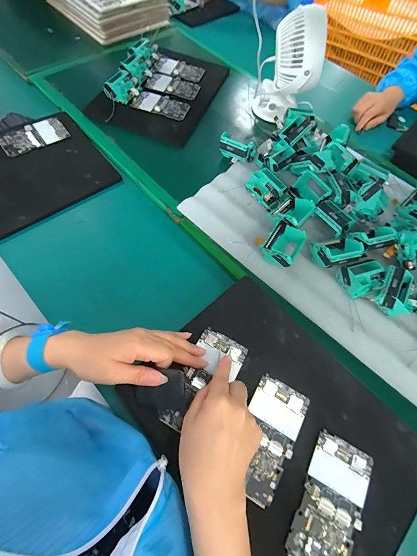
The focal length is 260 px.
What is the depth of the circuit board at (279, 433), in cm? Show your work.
Edges: (286, 384), (247, 498)
Real span ≈ 14.6 cm
Span in the image = √((286 - 247)² + (498 - 384)²) = 120 px
Depth = focal length × real span / span in the image = 260 × 14.6 / 120 = 31.6 cm
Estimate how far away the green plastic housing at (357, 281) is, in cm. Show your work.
Edges: (336, 276), (385, 276)
Real span ≈ 8.3 cm
Span in the image = 385 - 336 = 49 px
Depth = focal length × real span / span in the image = 260 × 8.3 / 49 = 44.0 cm
